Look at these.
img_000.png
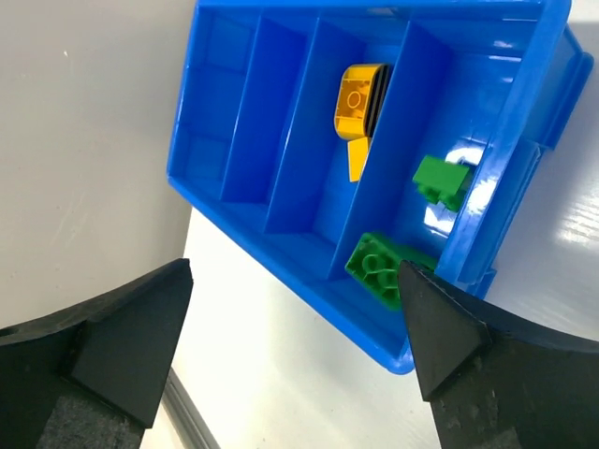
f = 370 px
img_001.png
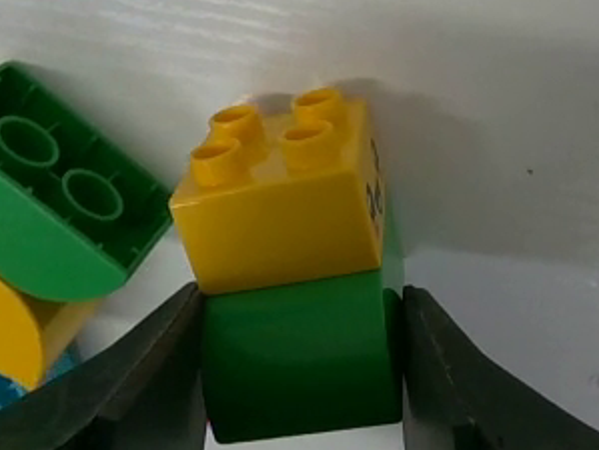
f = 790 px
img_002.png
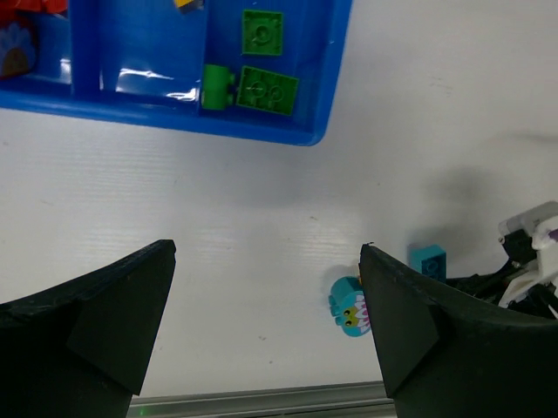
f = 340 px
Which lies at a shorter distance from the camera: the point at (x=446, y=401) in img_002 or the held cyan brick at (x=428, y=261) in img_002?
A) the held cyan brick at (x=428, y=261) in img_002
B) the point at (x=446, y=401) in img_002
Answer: B
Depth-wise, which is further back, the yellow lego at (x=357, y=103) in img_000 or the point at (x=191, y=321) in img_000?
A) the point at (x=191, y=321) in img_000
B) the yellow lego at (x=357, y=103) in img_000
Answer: A
